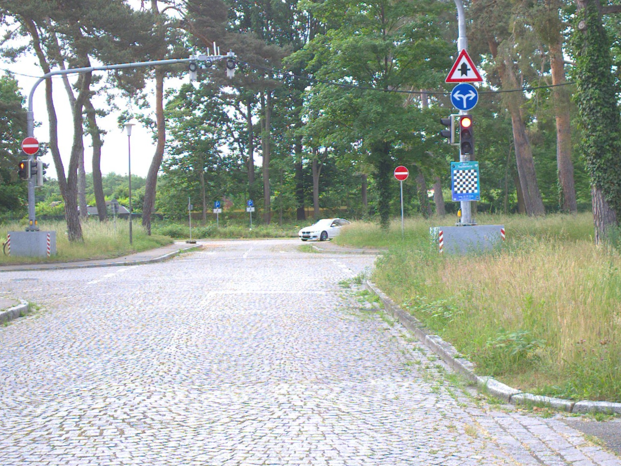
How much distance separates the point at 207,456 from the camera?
332 inches

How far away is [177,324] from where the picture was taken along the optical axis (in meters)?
18.4

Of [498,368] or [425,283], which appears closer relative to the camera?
[498,368]

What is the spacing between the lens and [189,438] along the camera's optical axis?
9125 mm

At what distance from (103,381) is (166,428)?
2.96m

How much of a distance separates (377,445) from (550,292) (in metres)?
5.61

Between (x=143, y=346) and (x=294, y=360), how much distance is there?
2276 mm

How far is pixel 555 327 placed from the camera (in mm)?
12896

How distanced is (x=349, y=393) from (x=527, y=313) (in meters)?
2.56

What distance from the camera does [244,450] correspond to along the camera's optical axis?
867 centimetres

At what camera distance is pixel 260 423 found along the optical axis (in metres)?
9.70

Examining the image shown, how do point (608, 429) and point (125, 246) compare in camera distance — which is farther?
point (125, 246)

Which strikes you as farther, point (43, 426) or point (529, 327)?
point (529, 327)

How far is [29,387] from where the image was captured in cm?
1230

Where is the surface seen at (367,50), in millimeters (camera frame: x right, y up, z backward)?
(2369, 7547, -56323)

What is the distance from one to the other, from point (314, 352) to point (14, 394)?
13.6ft

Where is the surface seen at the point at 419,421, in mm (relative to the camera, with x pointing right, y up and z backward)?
(789, -1361, -9832)

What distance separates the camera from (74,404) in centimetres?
1094

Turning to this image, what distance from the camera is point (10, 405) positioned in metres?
11.1

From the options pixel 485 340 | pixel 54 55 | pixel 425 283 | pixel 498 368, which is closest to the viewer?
pixel 498 368

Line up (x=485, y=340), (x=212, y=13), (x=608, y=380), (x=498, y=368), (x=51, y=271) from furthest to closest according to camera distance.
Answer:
(x=212, y=13) → (x=51, y=271) → (x=485, y=340) → (x=498, y=368) → (x=608, y=380)

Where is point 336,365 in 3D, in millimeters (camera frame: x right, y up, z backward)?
(264, -1329, -13708)

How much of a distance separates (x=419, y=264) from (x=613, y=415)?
1531 centimetres
